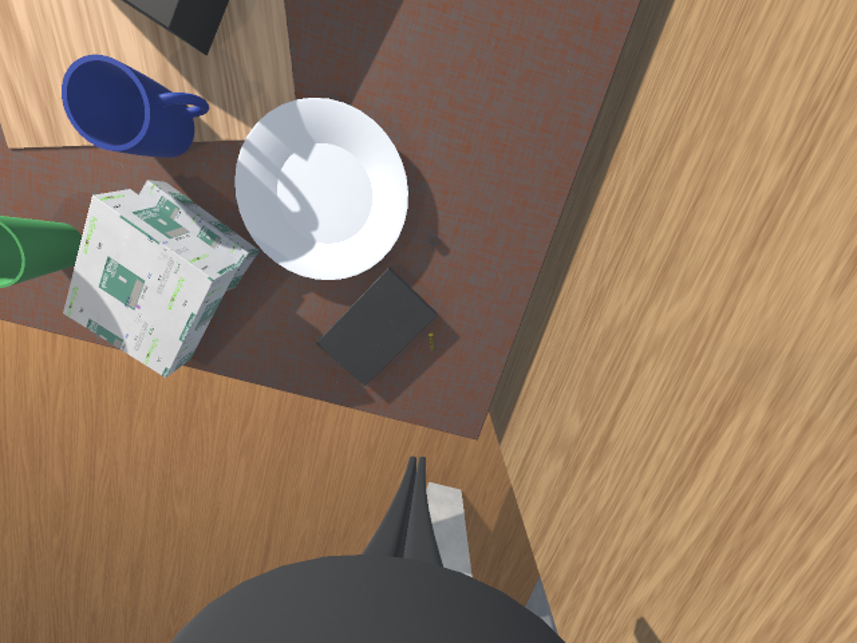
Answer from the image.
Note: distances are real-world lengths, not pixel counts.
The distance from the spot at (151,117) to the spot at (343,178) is 7.3 inches.
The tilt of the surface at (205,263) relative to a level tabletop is 75°.
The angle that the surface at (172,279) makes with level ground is 14°.
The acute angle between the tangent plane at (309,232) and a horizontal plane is 1°.
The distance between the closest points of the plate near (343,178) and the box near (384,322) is 0.5 inches.
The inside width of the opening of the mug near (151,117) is 2.8 inches.
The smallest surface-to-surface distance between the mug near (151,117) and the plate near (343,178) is 1.6 inches.
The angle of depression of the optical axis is 74°.
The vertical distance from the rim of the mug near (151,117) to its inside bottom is 2.9 inches.
